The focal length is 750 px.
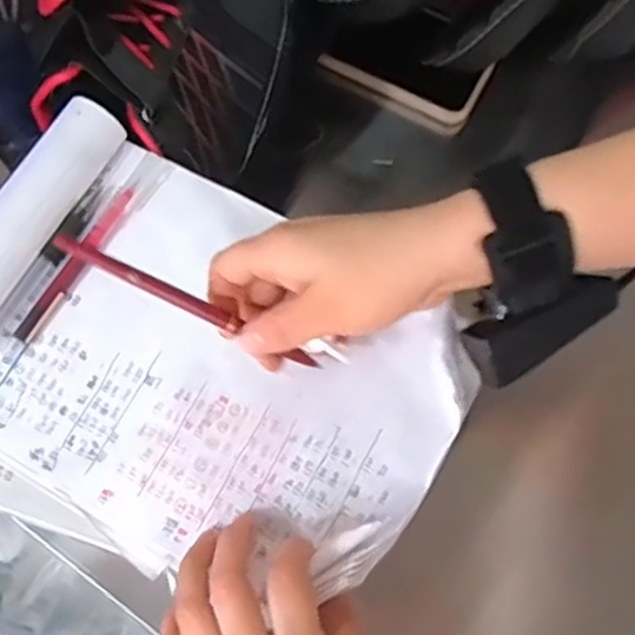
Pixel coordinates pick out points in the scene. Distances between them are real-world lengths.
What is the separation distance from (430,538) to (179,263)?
0.42 meters

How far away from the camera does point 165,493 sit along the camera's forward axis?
1.238 ft

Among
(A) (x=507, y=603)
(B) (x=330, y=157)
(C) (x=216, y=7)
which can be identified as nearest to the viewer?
(C) (x=216, y=7)

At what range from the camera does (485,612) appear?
678mm

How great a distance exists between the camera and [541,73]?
0.60m

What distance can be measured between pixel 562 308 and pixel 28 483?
280mm

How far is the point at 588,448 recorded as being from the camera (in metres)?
0.70

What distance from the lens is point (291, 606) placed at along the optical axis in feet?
1.02

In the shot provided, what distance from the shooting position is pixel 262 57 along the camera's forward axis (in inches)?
18.56

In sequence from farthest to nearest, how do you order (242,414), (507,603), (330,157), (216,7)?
1. (507,603)
2. (330,157)
3. (216,7)
4. (242,414)

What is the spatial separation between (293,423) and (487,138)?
33.0 centimetres

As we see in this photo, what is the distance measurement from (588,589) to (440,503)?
147 mm

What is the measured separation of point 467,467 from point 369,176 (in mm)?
307

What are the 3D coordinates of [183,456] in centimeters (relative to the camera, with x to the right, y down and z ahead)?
(-7.0, 7.3, 38.5)

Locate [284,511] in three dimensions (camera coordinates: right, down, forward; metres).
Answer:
(-0.017, 0.099, 0.374)

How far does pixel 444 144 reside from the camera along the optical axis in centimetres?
61.0

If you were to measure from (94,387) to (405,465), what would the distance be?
0.17m

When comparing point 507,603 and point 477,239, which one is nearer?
point 477,239

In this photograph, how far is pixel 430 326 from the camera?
1.290 ft

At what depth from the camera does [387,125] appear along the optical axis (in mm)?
600

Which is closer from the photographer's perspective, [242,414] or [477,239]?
[477,239]

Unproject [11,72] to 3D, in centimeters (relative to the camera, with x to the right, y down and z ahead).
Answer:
(-21.8, -17.3, 53.9)

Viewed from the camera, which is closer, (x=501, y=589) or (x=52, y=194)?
(x=52, y=194)
